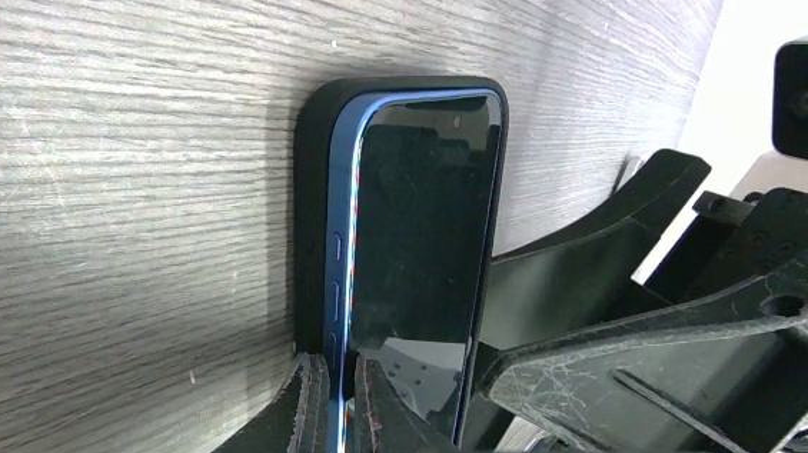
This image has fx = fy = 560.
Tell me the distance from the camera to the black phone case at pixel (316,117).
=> 5.0 inches
